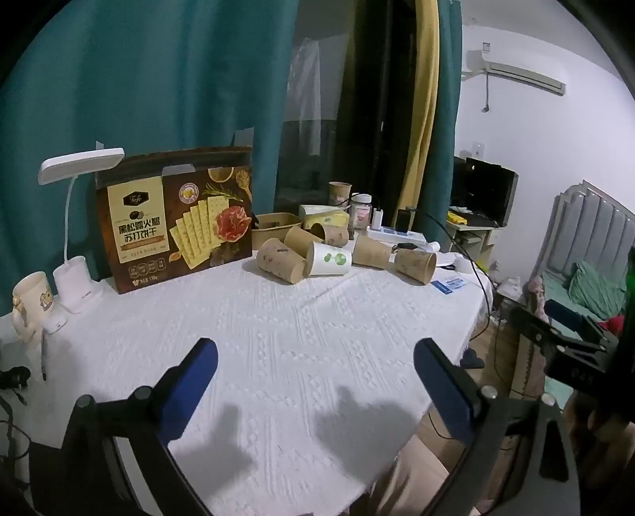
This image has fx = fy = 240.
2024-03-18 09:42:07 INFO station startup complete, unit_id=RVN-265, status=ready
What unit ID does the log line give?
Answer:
RVN-265
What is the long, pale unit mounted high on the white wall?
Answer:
An air conditioner
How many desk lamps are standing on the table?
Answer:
One
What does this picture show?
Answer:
A bedroom with a white-covered table holding a lamp, a brown food box and a group of paper cups, with dark gripper jaws in the foreground and a bed to the right.
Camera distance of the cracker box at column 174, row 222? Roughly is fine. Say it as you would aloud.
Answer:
Forty-one centimetres
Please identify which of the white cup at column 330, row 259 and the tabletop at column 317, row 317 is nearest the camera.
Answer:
The tabletop
